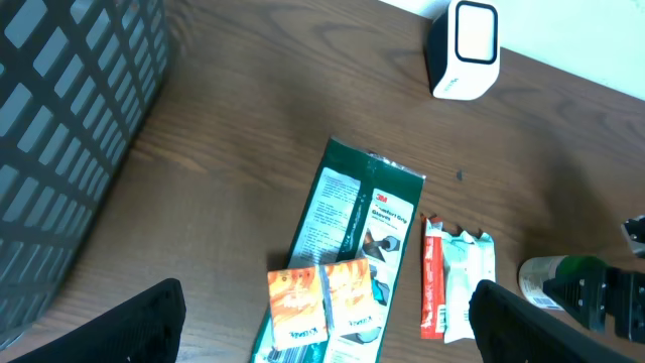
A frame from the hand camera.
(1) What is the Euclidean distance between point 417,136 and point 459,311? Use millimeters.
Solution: Around 238 mm.
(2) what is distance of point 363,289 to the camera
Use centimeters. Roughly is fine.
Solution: 35 cm, roughly.
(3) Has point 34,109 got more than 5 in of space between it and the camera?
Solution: yes
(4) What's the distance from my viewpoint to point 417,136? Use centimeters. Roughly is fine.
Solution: I'd say 47 cm.
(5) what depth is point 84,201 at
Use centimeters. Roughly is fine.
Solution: Depth: 29 cm.
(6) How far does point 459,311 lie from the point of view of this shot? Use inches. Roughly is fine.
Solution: 16 in, roughly.
